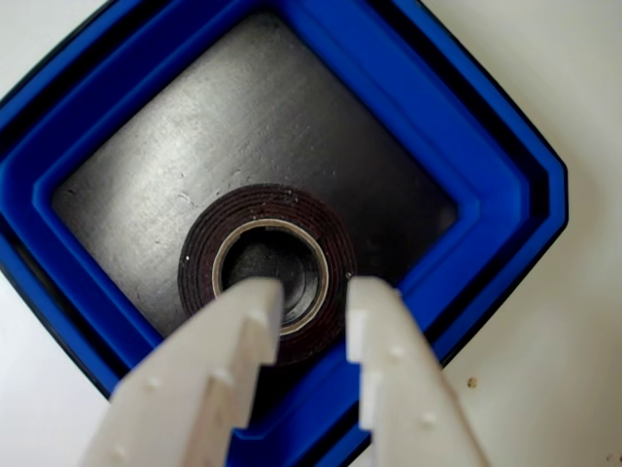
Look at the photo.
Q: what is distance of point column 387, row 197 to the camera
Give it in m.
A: 0.144
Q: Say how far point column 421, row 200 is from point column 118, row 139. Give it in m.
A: 0.181
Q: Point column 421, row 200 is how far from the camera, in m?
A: 0.145
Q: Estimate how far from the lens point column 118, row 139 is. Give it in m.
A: 0.136
